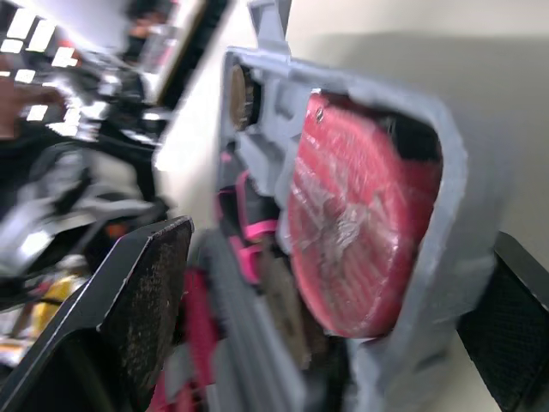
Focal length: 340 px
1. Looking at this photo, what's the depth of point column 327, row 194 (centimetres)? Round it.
10 cm or so.
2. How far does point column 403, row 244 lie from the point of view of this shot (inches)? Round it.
Depth: 3 in.
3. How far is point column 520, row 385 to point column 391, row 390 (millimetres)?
Roughly 25 mm in a straight line.
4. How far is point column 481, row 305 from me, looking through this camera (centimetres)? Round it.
Somewhere near 7 cm.
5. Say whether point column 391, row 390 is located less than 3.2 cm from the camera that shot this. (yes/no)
No
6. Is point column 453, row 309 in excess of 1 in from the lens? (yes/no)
Yes
